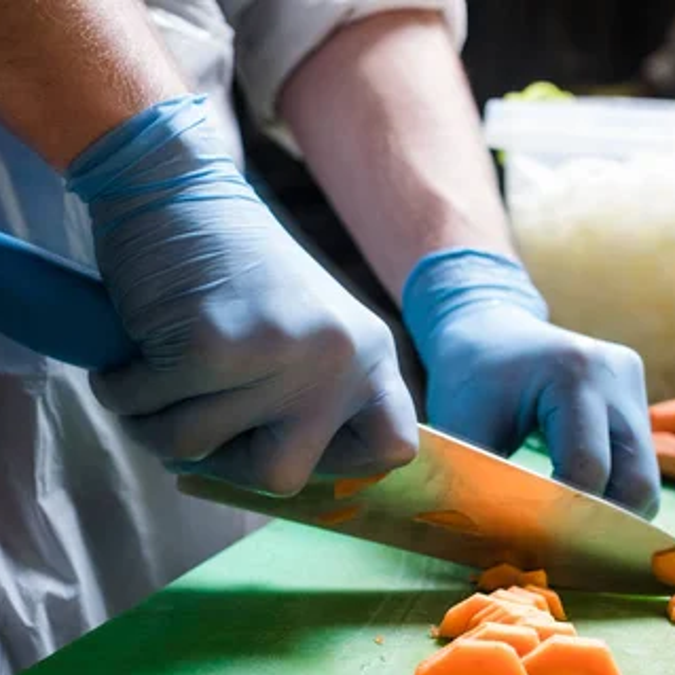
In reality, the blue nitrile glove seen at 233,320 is 3.7 in wide.
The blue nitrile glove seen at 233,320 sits 28.8 in from the camera.
